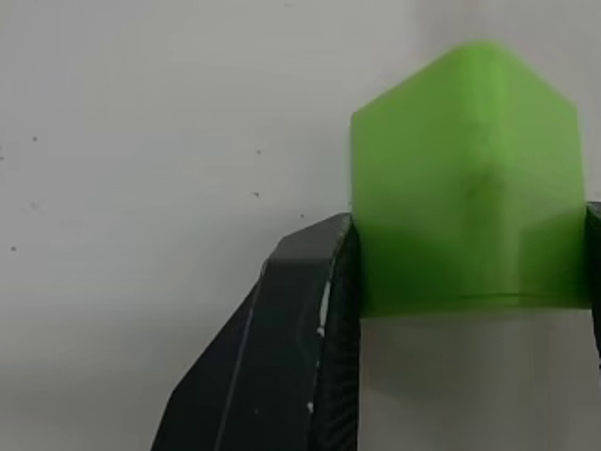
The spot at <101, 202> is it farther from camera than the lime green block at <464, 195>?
Yes.

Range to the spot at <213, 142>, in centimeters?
~10.9 cm.

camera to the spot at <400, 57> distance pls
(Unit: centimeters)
~11.1 cm.

